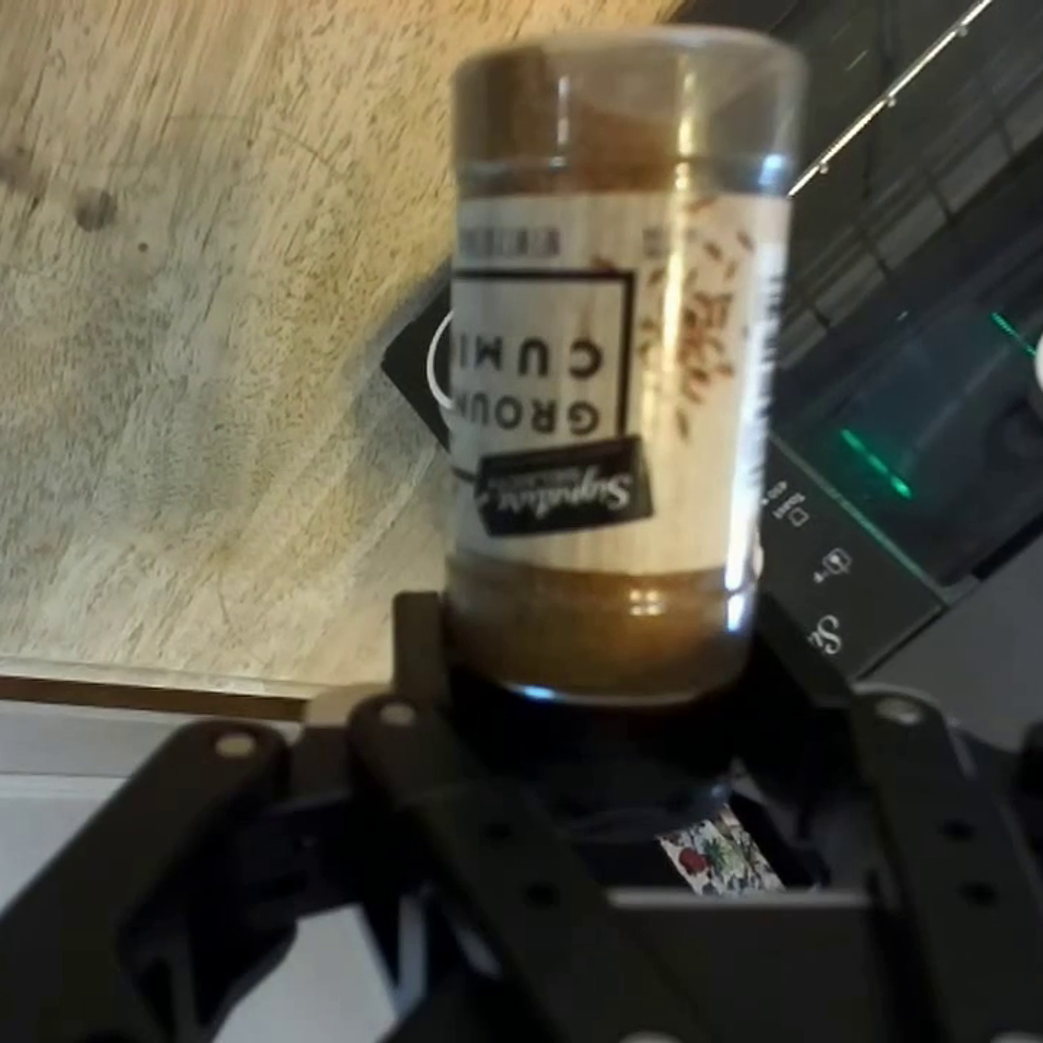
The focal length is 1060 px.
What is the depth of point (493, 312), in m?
0.128
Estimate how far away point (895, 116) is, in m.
0.331
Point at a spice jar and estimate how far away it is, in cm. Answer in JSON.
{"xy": [622, 128], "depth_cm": 11.5}
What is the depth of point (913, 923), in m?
0.083
